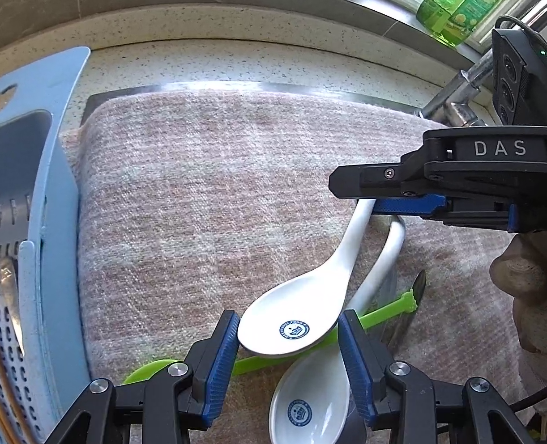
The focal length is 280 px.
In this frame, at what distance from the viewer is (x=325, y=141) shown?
0.650 ft

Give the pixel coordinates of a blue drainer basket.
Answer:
(54, 136)

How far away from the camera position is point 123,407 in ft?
0.196

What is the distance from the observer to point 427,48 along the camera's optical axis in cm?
33.5

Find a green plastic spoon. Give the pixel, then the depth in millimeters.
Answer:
[380, 313], 143 millimeters

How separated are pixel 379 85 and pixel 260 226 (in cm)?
30.7

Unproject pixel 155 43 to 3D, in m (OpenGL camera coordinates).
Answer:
(-0.143, 0.217, -0.258)

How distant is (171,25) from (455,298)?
1.305ft

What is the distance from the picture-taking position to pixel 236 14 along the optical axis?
255 mm

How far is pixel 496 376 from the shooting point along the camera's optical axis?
0.524ft

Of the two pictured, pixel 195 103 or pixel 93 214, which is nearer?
pixel 93 214

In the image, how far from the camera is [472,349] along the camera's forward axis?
0.163 m

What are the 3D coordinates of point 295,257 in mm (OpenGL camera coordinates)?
(12, -20, -156)

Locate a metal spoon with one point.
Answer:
(11, 297)

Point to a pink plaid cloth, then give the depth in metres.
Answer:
[205,194], 0.156 metres

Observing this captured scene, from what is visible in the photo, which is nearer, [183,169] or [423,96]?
[183,169]

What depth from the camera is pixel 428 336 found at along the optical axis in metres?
0.160

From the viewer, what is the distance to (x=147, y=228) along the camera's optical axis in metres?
0.139

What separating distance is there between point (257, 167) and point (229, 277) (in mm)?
71

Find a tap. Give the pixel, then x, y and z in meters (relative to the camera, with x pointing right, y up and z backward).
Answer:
(466, 86), at (0.220, 0.166, -0.236)

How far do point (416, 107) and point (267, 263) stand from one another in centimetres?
33.4
